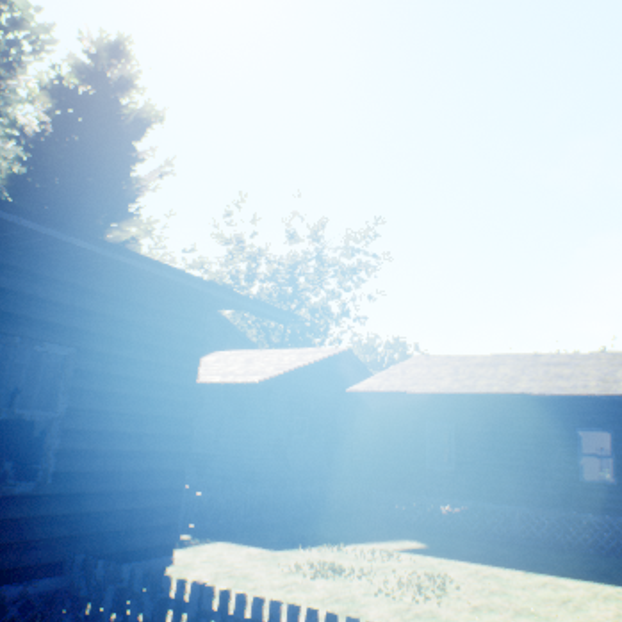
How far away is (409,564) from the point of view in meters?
14.1

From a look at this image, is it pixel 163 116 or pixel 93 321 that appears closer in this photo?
pixel 93 321

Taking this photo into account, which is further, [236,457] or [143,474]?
[236,457]

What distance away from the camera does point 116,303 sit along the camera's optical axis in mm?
7585

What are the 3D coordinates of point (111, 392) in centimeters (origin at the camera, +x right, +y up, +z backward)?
(-248, -99, -749)

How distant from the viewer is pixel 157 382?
812 centimetres

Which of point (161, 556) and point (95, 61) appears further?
point (95, 61)

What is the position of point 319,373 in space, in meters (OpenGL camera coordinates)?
(0.47, -2.57, -24.74)

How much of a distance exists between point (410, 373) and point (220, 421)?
757 centimetres

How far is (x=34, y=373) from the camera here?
10.6 meters

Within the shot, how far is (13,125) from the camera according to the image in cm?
1740

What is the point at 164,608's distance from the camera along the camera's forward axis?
19.8ft

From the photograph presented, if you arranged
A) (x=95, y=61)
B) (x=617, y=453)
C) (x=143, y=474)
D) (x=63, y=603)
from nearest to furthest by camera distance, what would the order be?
1. (x=63, y=603)
2. (x=143, y=474)
3. (x=617, y=453)
4. (x=95, y=61)

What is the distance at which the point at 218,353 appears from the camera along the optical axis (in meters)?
28.9

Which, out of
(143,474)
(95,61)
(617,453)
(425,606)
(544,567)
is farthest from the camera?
(95,61)

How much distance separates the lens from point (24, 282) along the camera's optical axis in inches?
258

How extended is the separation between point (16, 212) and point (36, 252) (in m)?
1.45

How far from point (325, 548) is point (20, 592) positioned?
10.4 meters

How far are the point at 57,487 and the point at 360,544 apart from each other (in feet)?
37.4

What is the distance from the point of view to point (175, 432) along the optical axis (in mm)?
8358

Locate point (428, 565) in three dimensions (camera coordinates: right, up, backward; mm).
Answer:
(2861, -6014, -13977)

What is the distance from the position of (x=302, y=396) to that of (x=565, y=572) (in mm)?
11926

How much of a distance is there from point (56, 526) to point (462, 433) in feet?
50.0
